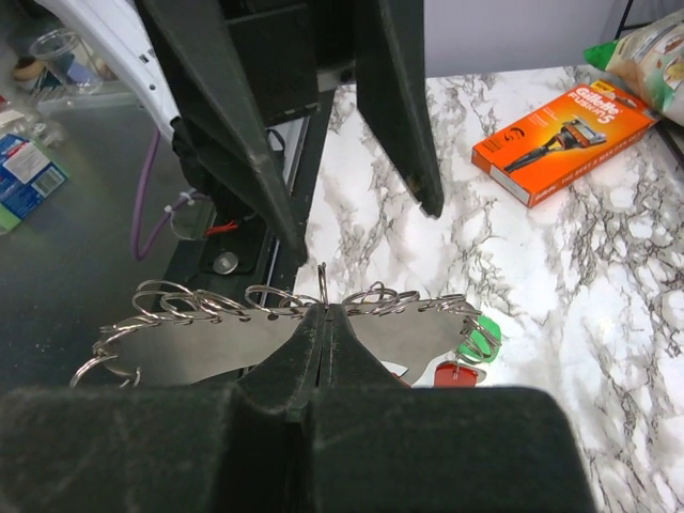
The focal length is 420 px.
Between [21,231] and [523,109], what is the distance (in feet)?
2.373

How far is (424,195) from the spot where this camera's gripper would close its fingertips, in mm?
55

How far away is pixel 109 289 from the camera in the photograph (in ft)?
1.661

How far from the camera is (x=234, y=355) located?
15.5cm

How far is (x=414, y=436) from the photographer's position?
3.1 centimetres

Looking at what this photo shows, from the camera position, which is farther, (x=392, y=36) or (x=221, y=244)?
(x=221, y=244)

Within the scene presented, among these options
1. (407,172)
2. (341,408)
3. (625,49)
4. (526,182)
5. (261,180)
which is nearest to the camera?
(341,408)

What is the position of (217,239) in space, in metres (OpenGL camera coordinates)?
(-0.156, 0.023, -0.513)

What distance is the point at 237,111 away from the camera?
13.2cm

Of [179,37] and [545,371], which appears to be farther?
[545,371]

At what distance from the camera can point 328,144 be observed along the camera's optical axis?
0.589 metres

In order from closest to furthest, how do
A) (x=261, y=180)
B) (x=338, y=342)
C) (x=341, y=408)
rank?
1. (x=341, y=408)
2. (x=338, y=342)
3. (x=261, y=180)

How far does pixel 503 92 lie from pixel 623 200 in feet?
0.758

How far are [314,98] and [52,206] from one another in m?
0.597

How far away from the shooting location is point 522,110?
55.8cm

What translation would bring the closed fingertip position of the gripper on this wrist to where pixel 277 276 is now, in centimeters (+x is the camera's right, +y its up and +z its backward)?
(-7.1, 0.0, -33.0)

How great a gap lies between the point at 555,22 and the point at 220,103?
618 millimetres

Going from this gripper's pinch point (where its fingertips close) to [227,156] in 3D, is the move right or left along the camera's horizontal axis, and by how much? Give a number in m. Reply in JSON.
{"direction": "left", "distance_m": 0.042}

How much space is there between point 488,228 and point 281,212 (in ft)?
1.217

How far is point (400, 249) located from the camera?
0.467 metres

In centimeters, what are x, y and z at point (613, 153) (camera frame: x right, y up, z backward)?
(31.1, 12.2, -47.9)

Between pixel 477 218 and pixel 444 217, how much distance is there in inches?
1.44

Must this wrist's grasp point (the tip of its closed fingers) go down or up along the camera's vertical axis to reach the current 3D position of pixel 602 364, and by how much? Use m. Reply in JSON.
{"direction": "down", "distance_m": 0.073}

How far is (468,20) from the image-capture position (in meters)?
0.587

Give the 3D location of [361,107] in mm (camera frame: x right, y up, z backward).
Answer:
(7, 66, -183)

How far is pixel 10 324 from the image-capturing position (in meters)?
0.502

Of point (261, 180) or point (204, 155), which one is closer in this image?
point (261, 180)
